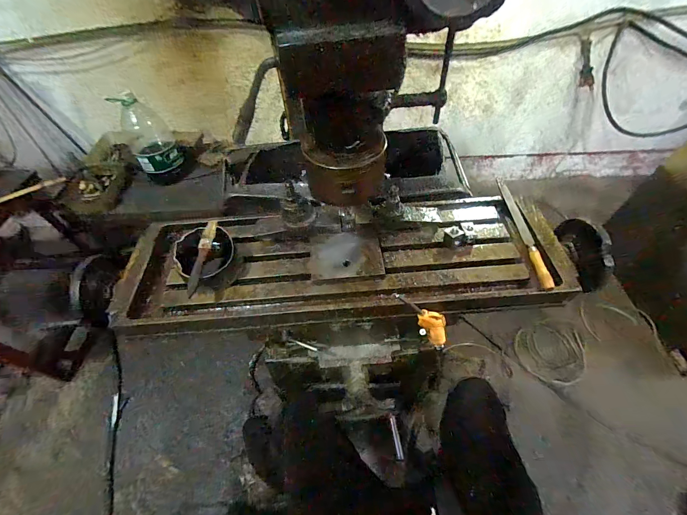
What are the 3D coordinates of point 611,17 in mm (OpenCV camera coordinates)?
(1110, -995, 1276)

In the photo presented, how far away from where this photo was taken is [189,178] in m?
1.391

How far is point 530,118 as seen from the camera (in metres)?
1.654

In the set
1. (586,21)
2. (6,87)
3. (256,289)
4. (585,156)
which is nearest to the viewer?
(256,289)

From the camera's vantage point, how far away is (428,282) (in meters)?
0.543

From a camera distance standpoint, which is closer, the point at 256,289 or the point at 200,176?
the point at 256,289

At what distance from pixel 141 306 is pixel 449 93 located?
1.593 meters

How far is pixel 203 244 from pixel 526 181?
2.081m

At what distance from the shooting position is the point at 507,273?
542mm

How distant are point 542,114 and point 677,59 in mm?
626

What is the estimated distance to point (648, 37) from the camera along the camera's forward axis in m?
1.349

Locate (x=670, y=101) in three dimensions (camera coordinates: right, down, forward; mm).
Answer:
(1708, -815, 1606)

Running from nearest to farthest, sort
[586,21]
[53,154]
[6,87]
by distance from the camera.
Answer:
[586,21] → [6,87] → [53,154]

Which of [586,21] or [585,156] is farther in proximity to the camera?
[585,156]

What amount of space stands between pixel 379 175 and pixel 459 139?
136.3 centimetres

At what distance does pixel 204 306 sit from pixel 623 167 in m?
2.499

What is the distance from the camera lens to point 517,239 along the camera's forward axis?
622 mm

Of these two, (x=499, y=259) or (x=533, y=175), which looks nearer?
(x=499, y=259)

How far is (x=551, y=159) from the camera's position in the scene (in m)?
1.864

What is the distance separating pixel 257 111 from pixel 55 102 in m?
1.001

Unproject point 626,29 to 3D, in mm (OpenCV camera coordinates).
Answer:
(1216, -977, 1320)

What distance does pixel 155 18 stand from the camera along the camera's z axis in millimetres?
1361

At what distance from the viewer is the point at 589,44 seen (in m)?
1.330
